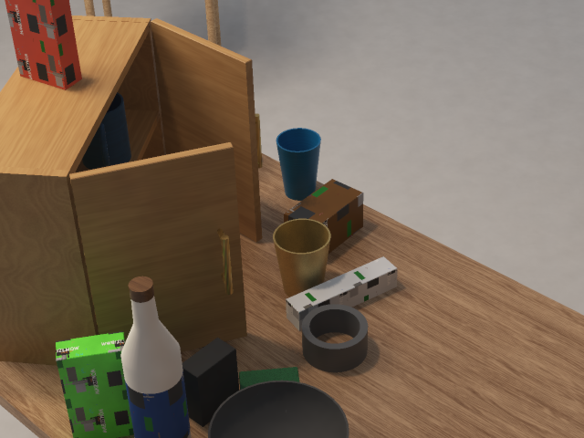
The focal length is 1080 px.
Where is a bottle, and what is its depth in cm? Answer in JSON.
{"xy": [153, 370], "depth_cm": 135.7}
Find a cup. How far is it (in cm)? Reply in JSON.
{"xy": [301, 265], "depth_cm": 168.4}
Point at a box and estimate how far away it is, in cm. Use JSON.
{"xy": [210, 380], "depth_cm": 149.6}
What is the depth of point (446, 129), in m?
3.511
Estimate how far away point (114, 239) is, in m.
1.491
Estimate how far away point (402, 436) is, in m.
1.506
